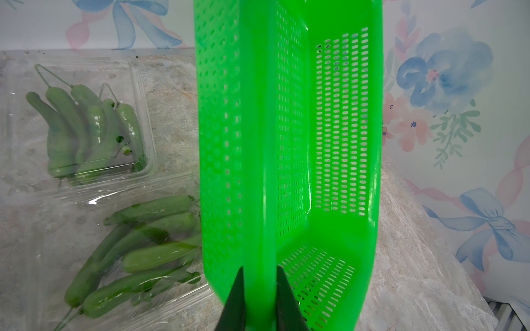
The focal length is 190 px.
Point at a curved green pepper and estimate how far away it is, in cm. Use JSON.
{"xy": [59, 144], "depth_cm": 21.8}
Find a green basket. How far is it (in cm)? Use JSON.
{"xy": [289, 59], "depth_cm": 23.7}
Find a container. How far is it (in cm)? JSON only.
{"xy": [67, 230], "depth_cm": 21.8}
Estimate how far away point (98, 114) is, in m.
0.231
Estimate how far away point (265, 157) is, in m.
0.074
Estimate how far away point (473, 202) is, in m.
0.382
